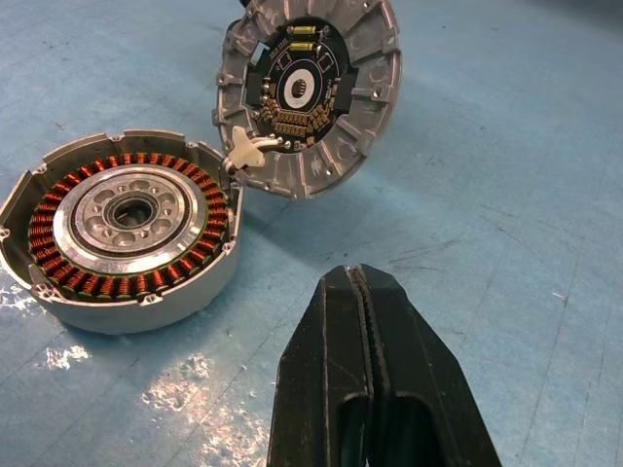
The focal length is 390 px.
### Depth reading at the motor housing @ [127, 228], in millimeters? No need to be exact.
159 millimetres

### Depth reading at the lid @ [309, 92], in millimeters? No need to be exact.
160 millimetres

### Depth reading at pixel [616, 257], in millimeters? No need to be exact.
220 millimetres

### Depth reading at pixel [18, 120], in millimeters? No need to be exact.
230 millimetres

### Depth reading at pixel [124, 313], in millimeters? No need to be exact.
136 millimetres

